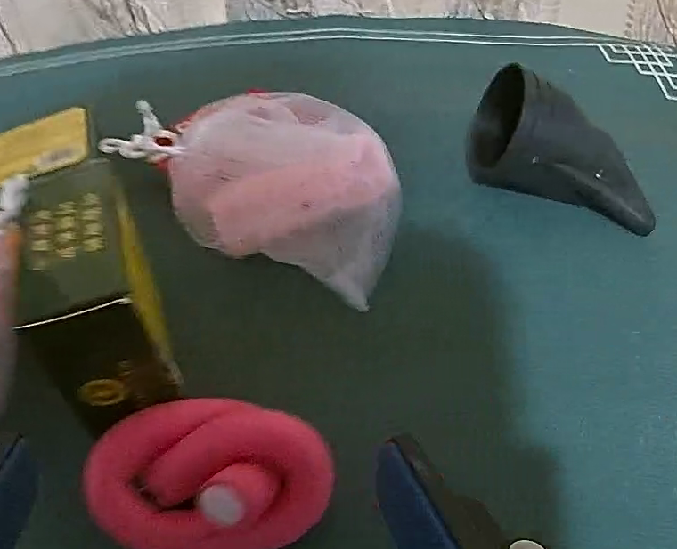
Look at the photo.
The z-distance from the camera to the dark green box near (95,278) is 123 millimetres.
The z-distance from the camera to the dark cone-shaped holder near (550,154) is 201 millimetres.
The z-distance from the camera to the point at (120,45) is 424 millimetres.
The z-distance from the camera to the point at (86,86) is 368 millimetres.
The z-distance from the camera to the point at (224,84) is 348 millimetres.
